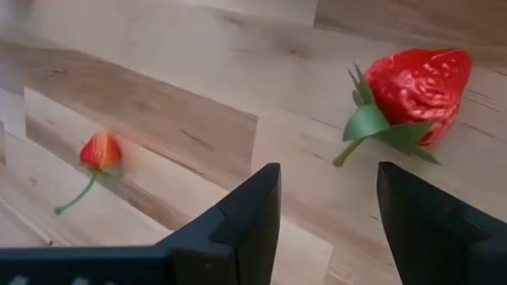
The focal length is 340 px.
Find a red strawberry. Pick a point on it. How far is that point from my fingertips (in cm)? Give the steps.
Where the fingertips would meet: at (336, 176), depth ≈ 10.9 cm
Red strawberry: at (418, 77), depth ≈ 9.7 cm
Ahead = object depth - fingertip depth = 9.7 - 10.9 = -1.2 cm
Right of the fingertips ≈ 2.3 cm
Down from the fingertips ≈ -3.1 cm
Distance = √(ahead² + right² + down²) = √((-1.2)² + 2.3² + (-3.1)²) = 4.0 cm
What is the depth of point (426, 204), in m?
0.07
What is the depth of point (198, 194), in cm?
18.6
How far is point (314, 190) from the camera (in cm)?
14.9
